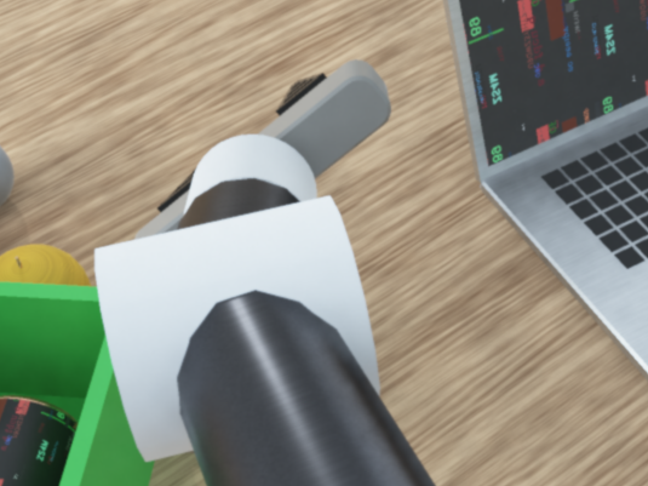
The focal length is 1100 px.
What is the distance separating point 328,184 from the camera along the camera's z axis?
0.907 metres

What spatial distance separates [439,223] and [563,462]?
0.228 m

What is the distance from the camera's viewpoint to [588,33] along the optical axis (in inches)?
34.20

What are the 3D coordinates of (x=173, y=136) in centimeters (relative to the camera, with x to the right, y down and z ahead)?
(-13.0, -9.2, 95.9)

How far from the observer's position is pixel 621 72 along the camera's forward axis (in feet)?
2.943

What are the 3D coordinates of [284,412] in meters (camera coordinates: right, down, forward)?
(-0.011, 0.046, 0.299)

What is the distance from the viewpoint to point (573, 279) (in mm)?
809

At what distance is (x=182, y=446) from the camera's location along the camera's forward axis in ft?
1.206

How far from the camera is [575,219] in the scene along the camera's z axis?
33.33 inches

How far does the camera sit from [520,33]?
33.17 inches

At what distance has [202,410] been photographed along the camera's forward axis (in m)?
0.324

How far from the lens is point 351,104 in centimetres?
48.6

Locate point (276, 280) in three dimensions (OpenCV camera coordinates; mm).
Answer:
(-15, 12, 352)
